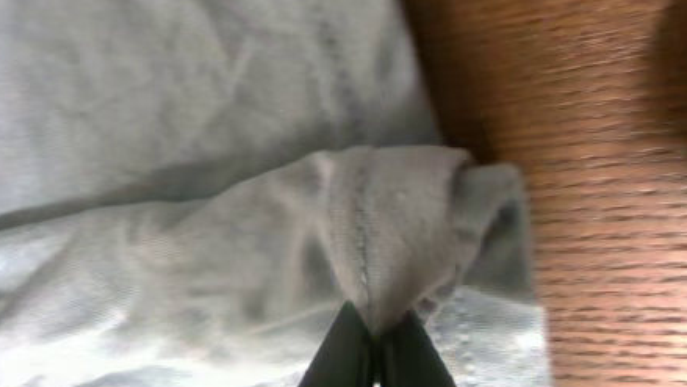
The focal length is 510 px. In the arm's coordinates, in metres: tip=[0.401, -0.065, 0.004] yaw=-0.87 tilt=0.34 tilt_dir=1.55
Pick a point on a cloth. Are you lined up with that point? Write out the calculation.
Cloth: pixel (149, 75)
Where the gripper would land: (392, 289)
Offset right in the picture ~ -0.056 m
Offset up in the picture ~ 0.044 m
Picture right, in the arm's axes = (cos(yaw), sin(yaw)) = (cos(-0.87), sin(-0.87)) = (0.645, -0.764)
Picture up, in the arm's axes = (-sin(yaw), cos(yaw)) = (0.764, 0.645)
Move = offset right * picture right + offset up * picture up = -0.056 * (0.645, -0.764) + 0.044 * (0.764, 0.645) = (-0.003, 0.071) m
Target = tip + move = (0.401, -0.065) + (-0.003, 0.071) = (0.398, 0.006) m
Length of the move = sqrt((-0.003)**2 + 0.071**2) = 0.071 m
Lined up (within 0.02 m)? 0.071 >= 0.02, so no
